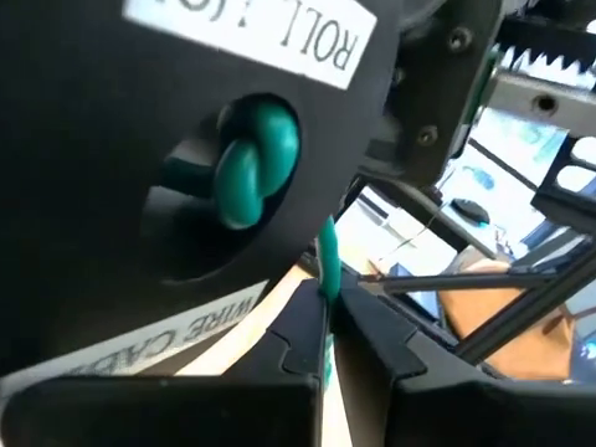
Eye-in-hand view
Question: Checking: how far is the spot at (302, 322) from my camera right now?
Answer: 7.6 cm

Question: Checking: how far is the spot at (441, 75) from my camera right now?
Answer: 10.8 cm

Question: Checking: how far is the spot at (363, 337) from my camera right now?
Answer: 7.0 cm

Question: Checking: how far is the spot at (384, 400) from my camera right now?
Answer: 5.9 cm

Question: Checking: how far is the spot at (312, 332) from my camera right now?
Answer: 7.2 cm

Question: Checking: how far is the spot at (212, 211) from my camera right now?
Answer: 6.1 cm

